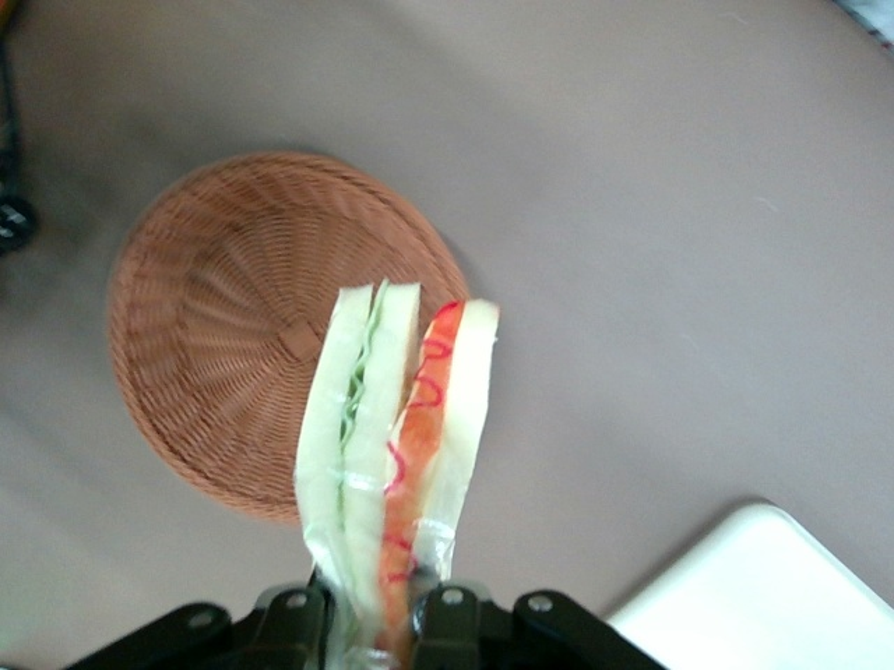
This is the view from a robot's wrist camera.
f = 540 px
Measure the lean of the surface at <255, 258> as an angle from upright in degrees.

90

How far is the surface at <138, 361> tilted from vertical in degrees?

36

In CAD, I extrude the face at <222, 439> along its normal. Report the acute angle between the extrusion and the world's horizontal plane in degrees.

46

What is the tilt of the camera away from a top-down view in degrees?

12

